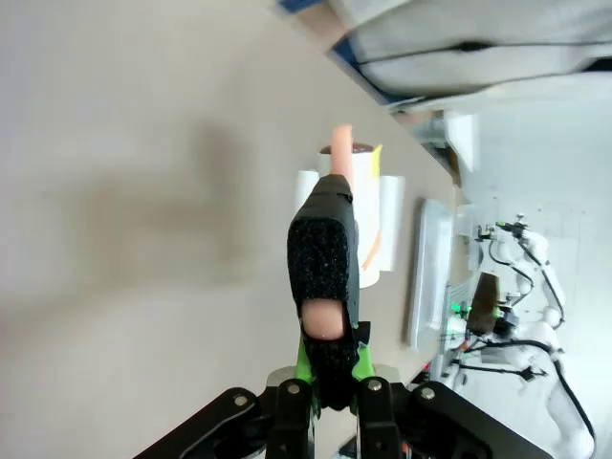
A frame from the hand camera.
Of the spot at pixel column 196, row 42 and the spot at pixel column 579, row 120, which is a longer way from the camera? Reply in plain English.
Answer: the spot at pixel column 579, row 120
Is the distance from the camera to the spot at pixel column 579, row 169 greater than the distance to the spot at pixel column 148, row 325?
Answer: Yes.
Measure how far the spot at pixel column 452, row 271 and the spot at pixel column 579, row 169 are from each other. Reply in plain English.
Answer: The distance is about 2527 mm.
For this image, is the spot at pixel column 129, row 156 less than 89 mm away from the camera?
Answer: No.
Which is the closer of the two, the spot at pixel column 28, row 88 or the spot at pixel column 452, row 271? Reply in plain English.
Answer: The spot at pixel column 28, row 88, by the look of it.
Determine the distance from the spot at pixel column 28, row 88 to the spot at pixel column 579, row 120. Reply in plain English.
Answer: It's about 4531 mm.
